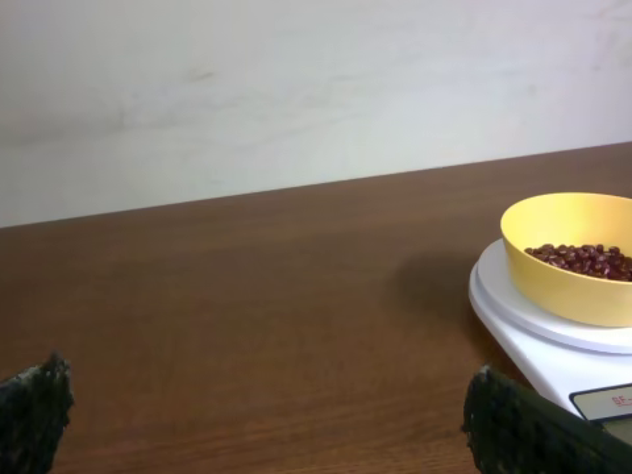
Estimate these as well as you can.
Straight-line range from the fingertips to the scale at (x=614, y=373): 10.8 inches.
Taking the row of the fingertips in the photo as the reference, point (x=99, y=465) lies below it.
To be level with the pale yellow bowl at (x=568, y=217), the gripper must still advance 9.6 inches.
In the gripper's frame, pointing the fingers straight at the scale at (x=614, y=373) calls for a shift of 8.3 inches right and 4.7 inches down.
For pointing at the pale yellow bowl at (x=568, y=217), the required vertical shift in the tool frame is down.
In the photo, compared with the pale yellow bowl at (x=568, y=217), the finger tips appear lower.
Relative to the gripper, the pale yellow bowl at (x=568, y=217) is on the right.
